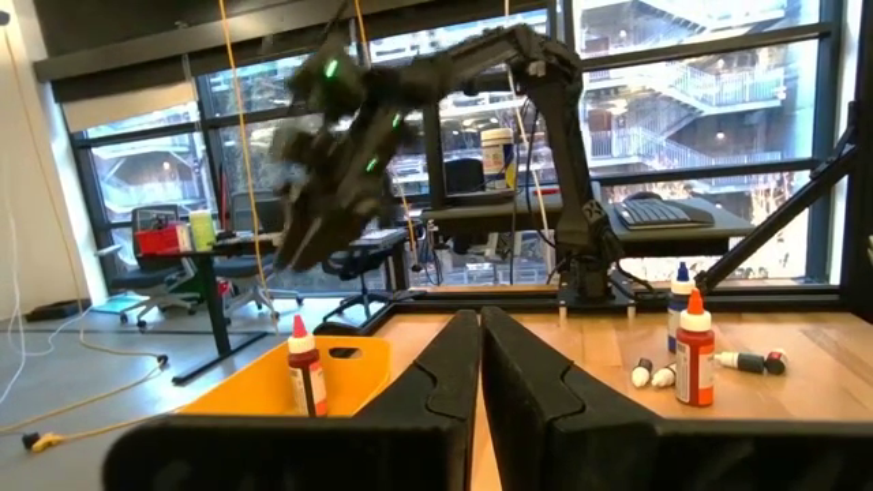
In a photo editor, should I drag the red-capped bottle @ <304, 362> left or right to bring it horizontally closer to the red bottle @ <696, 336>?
right

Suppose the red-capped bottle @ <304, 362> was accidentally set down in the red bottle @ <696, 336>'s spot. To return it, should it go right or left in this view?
left

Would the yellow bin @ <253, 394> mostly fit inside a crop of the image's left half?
yes

